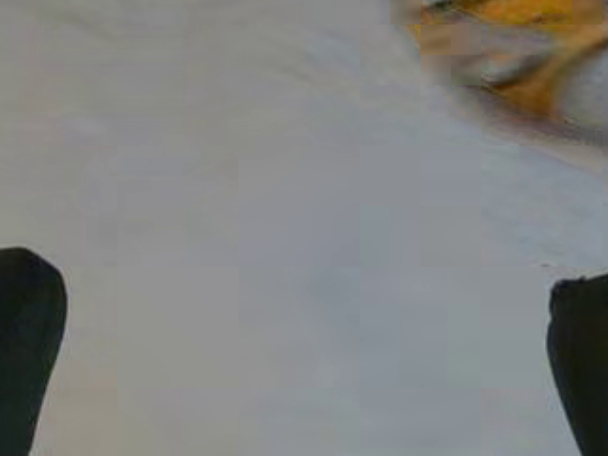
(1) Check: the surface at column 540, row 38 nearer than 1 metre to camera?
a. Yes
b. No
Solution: a
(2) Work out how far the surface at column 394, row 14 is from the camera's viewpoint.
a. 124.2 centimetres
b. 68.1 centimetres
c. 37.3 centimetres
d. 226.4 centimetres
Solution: b
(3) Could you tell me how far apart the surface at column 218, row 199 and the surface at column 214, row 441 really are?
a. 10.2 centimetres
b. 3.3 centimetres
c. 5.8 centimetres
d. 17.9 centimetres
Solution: d
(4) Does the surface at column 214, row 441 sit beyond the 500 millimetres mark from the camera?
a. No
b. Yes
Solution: a
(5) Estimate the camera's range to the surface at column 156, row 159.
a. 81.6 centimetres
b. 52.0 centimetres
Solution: b
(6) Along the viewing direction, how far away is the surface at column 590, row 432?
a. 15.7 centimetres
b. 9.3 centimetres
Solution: b
